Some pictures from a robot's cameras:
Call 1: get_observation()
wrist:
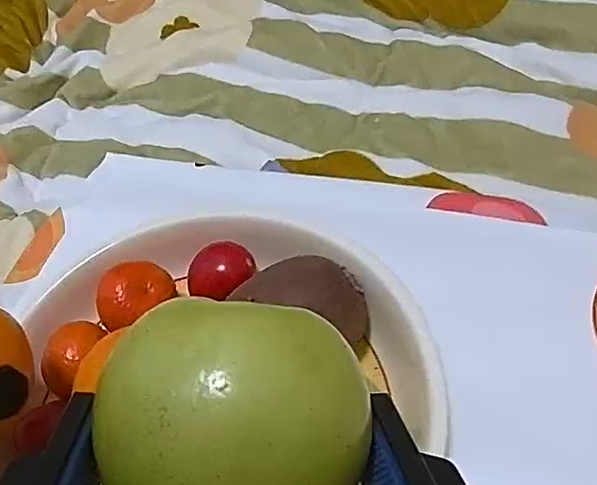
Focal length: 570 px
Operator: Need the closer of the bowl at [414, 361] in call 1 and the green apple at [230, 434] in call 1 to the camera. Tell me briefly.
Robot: The green apple is closer.
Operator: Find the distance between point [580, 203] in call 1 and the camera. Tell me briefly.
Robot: About 49.1 centimetres from the camera.
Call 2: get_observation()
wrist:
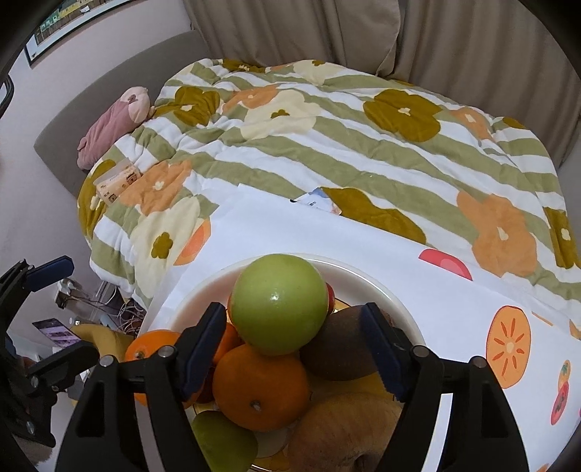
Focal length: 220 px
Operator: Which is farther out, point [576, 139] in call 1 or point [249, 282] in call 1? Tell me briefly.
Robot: Farther: point [576, 139] in call 1
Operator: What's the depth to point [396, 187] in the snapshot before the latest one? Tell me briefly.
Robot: Looks like 32.5 centimetres.
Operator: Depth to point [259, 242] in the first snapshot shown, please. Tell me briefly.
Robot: Somewhere near 26.1 centimetres.
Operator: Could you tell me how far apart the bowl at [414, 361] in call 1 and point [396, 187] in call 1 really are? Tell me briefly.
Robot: Straight line: 14.0 centimetres.
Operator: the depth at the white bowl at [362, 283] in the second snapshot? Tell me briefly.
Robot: Roughly 14.6 centimetres.
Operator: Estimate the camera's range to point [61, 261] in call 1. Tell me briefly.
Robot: Looks like 30.9 centimetres.
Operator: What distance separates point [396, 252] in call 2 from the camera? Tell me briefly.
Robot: 19.5 centimetres, roughly.
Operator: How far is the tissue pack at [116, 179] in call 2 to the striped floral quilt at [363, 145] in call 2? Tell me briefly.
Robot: Roughly 73.0 centimetres in a straight line.
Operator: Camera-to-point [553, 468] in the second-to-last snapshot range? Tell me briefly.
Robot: Maybe 19.8 centimetres.
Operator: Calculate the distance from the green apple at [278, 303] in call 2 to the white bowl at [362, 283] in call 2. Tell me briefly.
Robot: Just about 7.2 centimetres.
